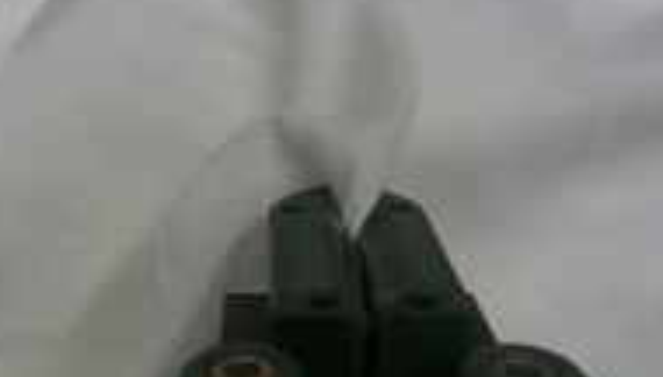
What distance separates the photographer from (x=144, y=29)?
7.37 inches

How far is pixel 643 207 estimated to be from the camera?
17.9 cm

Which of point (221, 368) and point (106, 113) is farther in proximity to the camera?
point (106, 113)

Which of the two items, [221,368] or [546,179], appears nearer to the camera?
[221,368]

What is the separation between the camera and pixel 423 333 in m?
0.080

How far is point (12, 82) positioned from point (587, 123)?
0.137 meters

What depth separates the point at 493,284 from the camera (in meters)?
0.170

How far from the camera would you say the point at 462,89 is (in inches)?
7.22

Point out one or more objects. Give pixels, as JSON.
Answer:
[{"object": "white cloth", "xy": [298, 148]}]

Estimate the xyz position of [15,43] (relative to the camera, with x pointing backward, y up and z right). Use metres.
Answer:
(-0.187, 0.037, -0.080)

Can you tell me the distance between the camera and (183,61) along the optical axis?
0.186m

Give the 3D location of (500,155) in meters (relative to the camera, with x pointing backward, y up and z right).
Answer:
(-0.178, 0.007, 0.038)

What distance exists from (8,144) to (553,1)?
0.136 m

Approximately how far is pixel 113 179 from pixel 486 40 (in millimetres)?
96

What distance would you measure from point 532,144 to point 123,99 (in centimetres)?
9.7

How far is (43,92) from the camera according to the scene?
17.7 cm

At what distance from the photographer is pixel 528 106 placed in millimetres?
182
